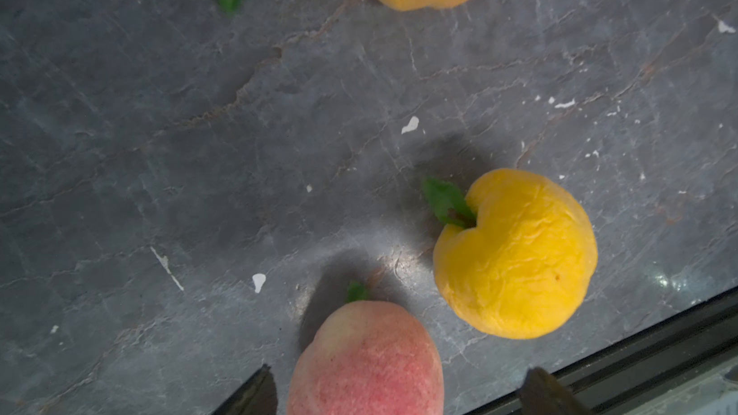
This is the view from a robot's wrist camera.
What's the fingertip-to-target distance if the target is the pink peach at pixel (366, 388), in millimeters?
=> 34mm.
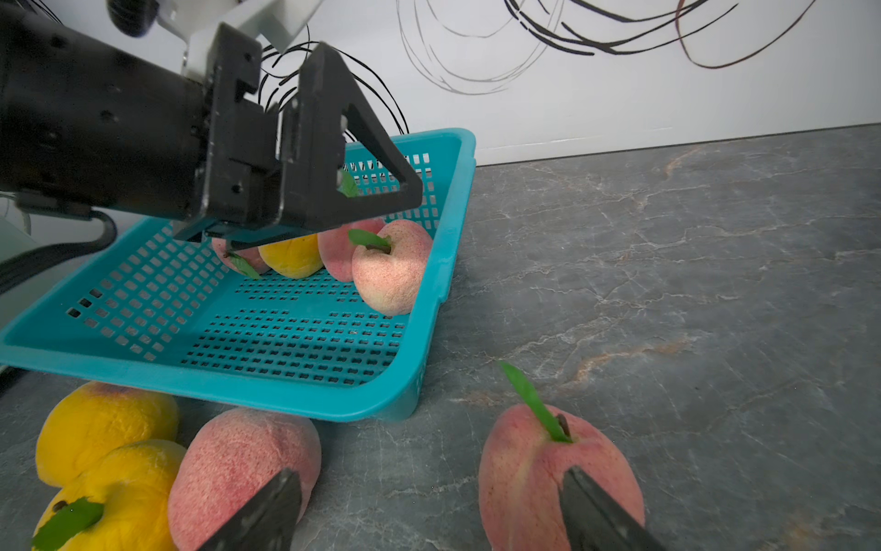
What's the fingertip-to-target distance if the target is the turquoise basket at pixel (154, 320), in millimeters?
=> 369mm.
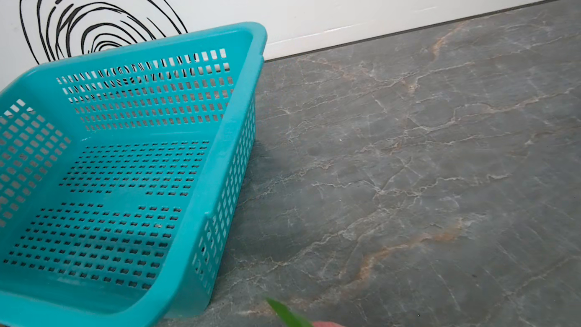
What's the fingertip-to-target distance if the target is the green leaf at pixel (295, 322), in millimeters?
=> 41mm.
